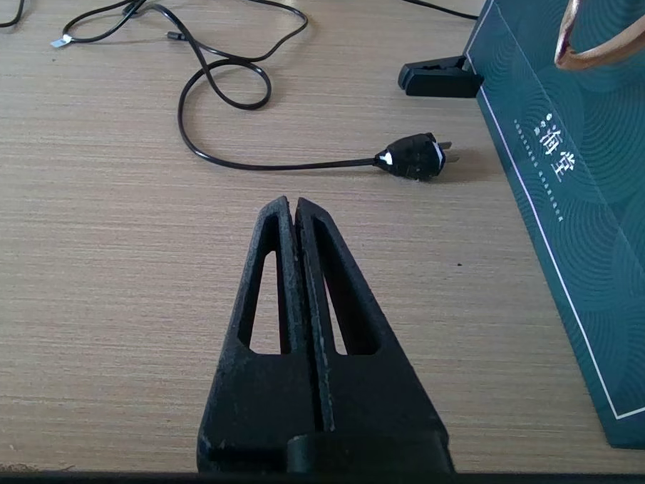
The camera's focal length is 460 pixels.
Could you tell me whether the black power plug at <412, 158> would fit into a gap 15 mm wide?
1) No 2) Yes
1)

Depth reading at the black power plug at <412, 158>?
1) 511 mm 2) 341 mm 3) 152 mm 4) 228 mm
2)

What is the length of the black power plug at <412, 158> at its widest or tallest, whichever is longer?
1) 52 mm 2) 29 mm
1)

